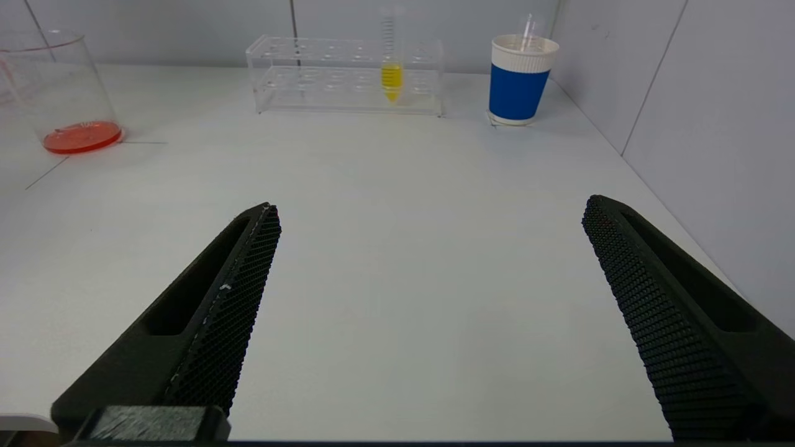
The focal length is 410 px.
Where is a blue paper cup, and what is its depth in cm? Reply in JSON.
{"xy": [520, 67], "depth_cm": 45.2}
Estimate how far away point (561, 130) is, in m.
0.497
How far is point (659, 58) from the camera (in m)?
0.383
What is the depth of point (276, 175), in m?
0.397
